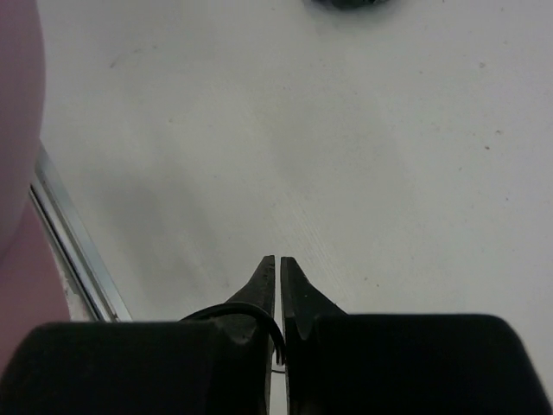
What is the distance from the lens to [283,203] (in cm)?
41.4

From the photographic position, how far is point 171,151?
407 mm

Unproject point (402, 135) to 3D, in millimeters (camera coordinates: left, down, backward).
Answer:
(-153, -94, -428)

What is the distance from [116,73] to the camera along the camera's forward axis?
40.6cm

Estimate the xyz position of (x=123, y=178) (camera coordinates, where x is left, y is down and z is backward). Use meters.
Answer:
(0.187, -0.037, -0.402)

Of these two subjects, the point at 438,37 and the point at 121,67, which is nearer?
the point at 121,67

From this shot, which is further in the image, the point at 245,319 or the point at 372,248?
the point at 372,248

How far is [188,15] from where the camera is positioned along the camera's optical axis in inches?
16.35

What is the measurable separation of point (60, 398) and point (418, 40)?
50.9 centimetres

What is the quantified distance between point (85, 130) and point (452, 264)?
1.567ft

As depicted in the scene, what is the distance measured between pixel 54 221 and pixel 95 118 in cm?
13.0

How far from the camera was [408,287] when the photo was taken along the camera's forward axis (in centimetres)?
42.0

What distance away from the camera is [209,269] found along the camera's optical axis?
40.4 cm

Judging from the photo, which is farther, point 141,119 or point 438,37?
point 438,37

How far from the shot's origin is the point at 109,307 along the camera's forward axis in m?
0.393

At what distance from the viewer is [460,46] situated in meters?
0.438

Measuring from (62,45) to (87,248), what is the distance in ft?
0.805

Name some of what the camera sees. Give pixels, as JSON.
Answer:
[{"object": "cable", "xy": [229, 309]}]
